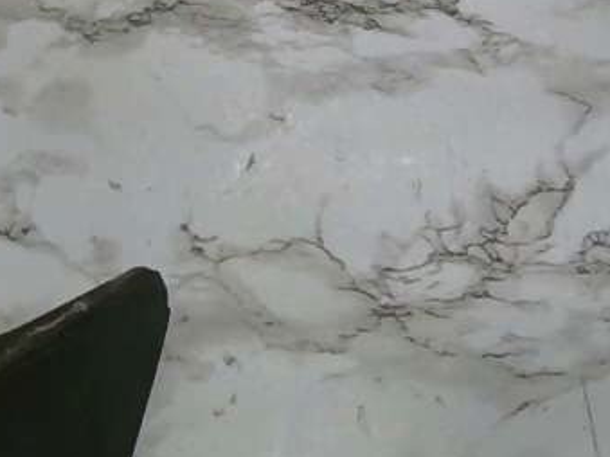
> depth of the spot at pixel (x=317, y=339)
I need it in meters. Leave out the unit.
0.296
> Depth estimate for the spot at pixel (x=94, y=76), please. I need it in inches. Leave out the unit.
12.6
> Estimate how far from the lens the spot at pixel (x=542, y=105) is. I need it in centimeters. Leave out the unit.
27.2
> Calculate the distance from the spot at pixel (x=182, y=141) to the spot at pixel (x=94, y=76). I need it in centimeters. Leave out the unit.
4.5
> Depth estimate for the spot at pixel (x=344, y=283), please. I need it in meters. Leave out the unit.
0.293
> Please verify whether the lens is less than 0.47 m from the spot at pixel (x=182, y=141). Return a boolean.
true
